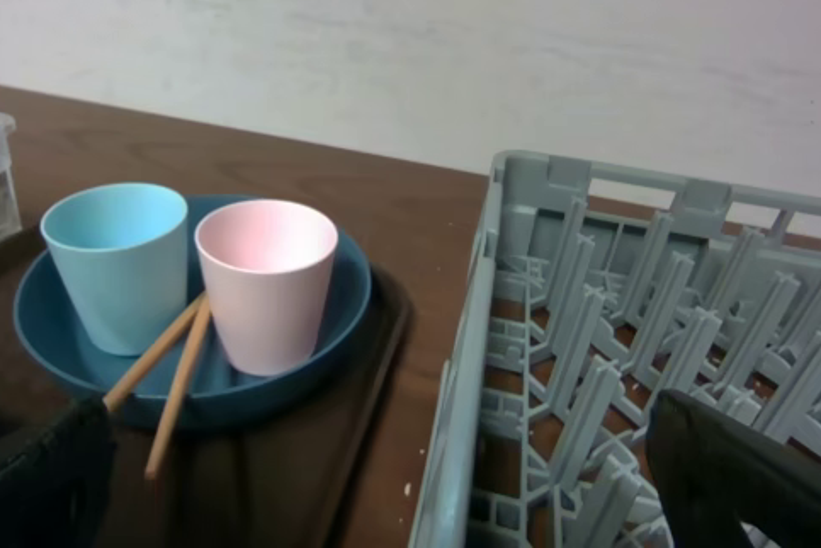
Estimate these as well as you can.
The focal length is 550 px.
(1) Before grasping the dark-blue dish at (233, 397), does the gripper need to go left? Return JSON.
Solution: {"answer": true}
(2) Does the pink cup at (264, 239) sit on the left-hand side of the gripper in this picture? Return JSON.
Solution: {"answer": true}
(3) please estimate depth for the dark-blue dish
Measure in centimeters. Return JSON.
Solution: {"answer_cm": 26.5}
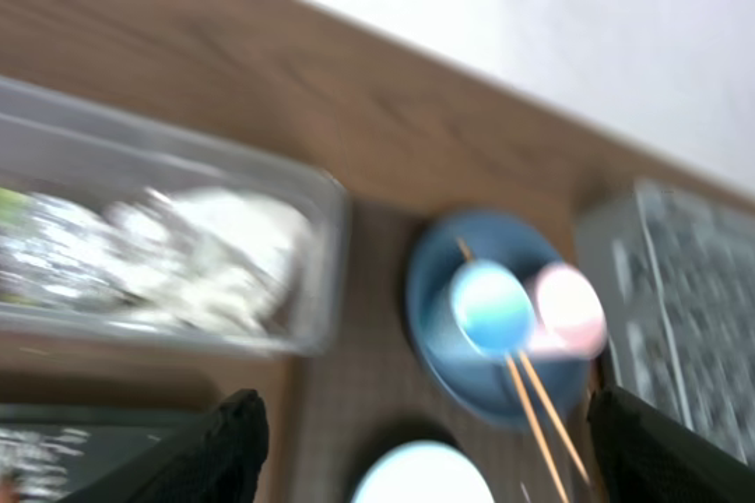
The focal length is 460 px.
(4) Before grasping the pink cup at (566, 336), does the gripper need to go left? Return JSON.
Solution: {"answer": false}
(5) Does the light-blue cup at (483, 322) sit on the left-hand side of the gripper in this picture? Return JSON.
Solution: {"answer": false}
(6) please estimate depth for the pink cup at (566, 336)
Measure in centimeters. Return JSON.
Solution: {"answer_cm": 40.2}
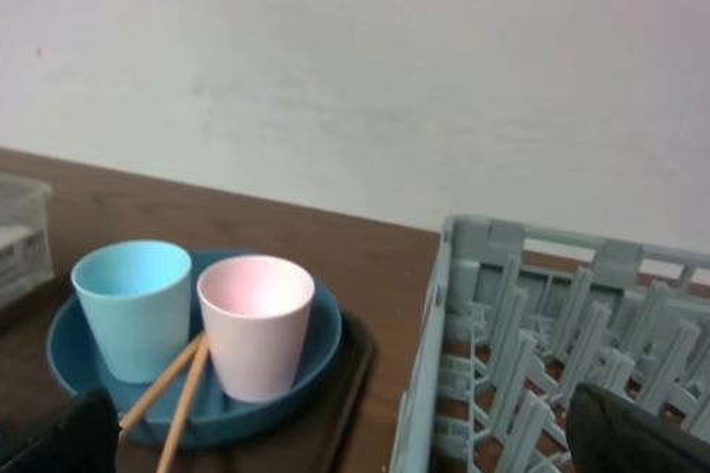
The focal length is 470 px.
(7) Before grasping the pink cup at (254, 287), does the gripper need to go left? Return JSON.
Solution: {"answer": true}
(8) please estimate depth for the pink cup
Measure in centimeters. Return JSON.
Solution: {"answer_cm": 33.3}
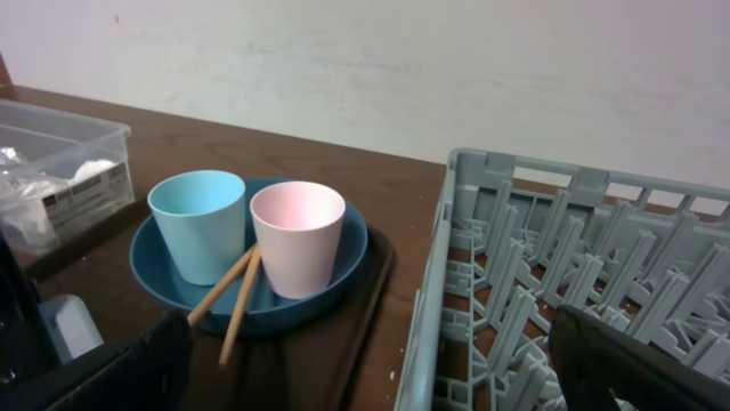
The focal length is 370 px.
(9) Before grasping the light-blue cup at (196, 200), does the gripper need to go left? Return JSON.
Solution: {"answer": true}
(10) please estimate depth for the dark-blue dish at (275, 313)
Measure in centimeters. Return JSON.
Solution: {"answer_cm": 26.5}
